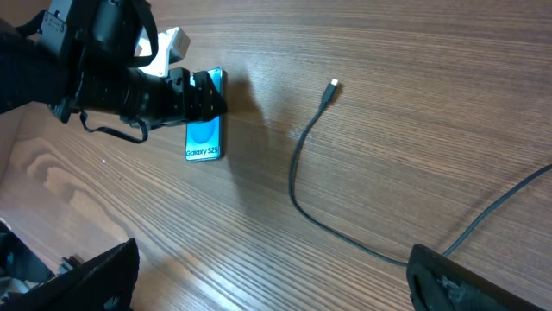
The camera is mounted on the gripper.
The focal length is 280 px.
<question>How far are you from the phone? Measure from the fingertips.
(1) 9.3 cm (2) 35.6 cm (3) 18.2 cm (4) 69.8 cm</question>
<answer>2</answer>
